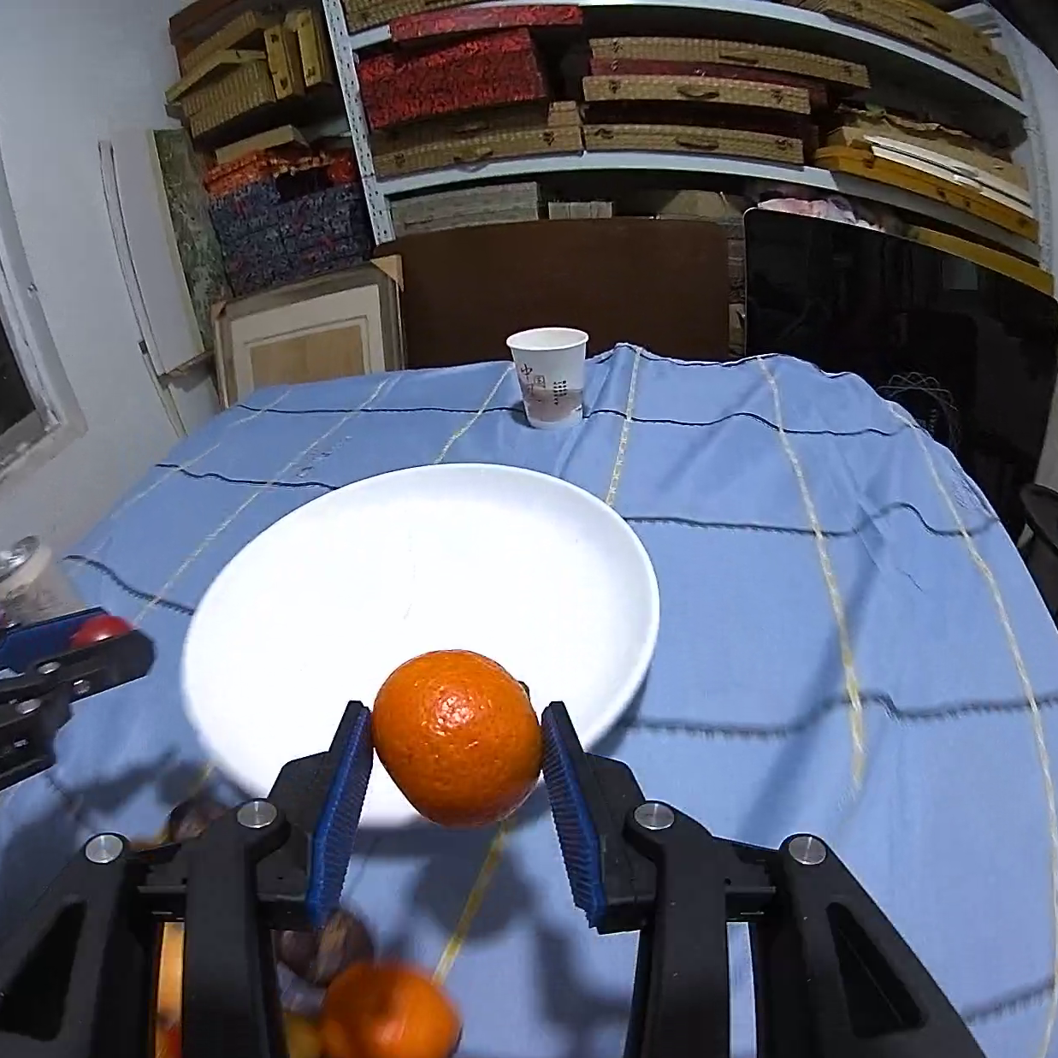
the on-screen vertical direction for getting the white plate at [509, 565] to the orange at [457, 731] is down
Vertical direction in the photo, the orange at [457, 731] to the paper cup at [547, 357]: up.
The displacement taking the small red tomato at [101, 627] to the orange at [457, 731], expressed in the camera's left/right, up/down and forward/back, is 14.6 cm right, 1.3 cm down and 7.1 cm back.
